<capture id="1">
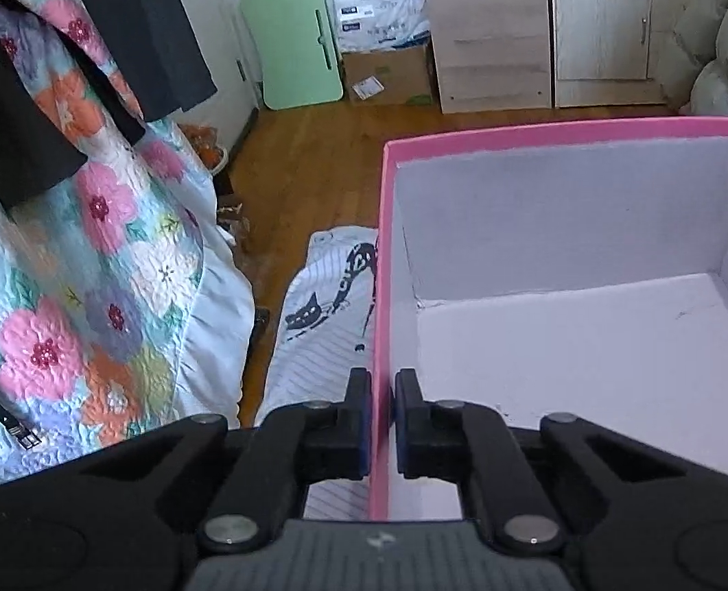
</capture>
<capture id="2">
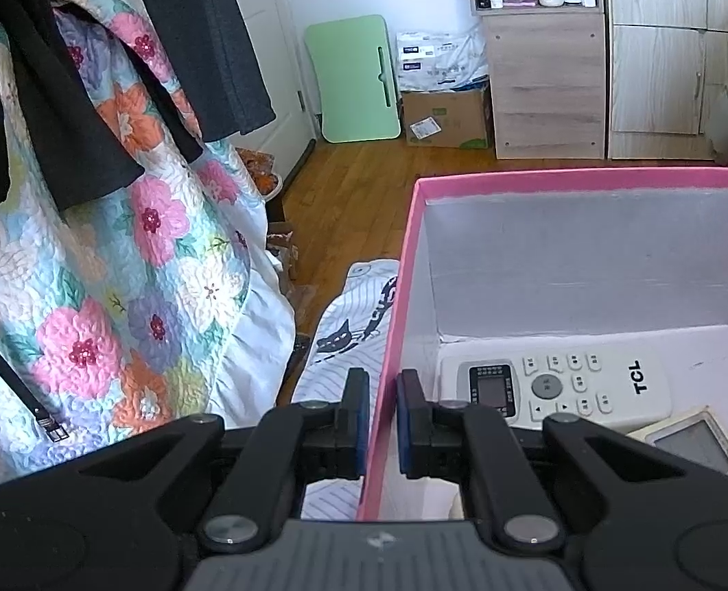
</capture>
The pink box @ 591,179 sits 9 inches from the camera.
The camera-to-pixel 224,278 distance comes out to 40 inches.
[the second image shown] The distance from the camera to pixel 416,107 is 81 inches.
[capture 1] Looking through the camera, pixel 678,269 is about 10 inches away.
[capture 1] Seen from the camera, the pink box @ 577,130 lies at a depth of 8 inches.
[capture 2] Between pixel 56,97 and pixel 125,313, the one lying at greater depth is pixel 125,313.
